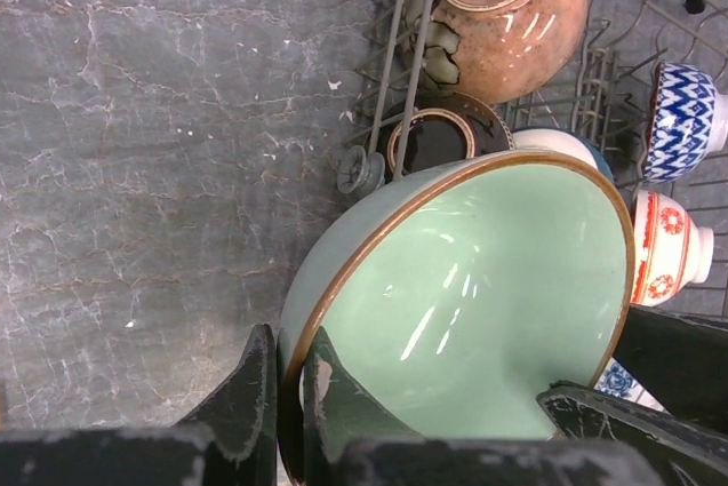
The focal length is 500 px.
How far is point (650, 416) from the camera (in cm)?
14.0
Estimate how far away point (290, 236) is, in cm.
36.3
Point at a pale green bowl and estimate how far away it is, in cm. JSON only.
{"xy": [461, 285], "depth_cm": 17.8}
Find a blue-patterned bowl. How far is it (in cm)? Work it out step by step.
Position in the image: (689, 105)
Endpoints: (683, 175), (695, 67)
Span in pixels = sqrt((695 - 683)^2 + (175 - 67)^2) = 109 px
Real span: about 9.1 cm
Distance from the camera = focal length * real span / span in pixels = 500 * 9.1 / 109 = 41.7 cm
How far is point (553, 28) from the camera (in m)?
0.313
